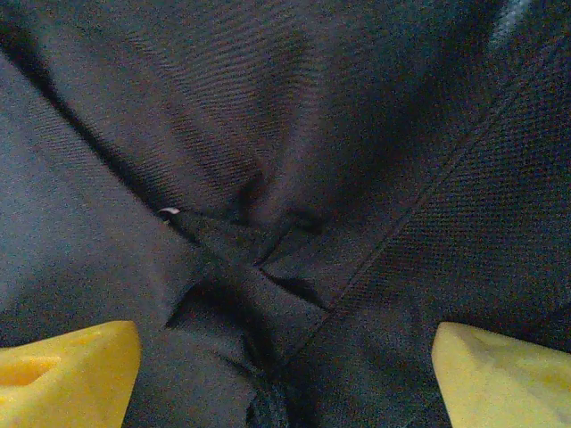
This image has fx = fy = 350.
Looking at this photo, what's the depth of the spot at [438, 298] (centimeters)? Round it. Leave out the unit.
9
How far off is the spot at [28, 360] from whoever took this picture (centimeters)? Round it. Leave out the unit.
7
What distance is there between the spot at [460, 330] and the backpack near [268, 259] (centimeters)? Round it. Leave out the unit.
5
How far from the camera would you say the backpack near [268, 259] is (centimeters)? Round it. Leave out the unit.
10
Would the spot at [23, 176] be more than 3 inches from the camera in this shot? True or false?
True
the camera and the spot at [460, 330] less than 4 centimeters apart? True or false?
False
